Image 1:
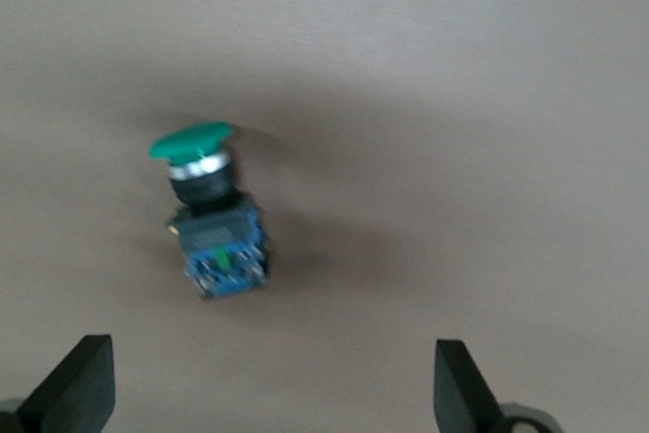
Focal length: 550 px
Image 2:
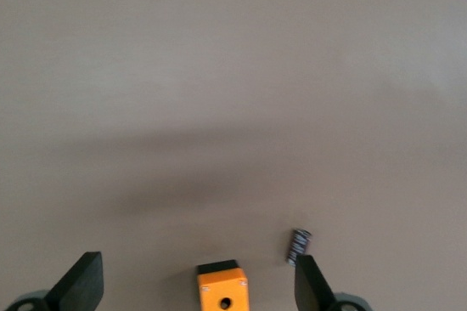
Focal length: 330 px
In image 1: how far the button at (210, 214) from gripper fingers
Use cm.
The gap is 10.0 centimeters.

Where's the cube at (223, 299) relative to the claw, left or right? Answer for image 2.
I'm going with right.

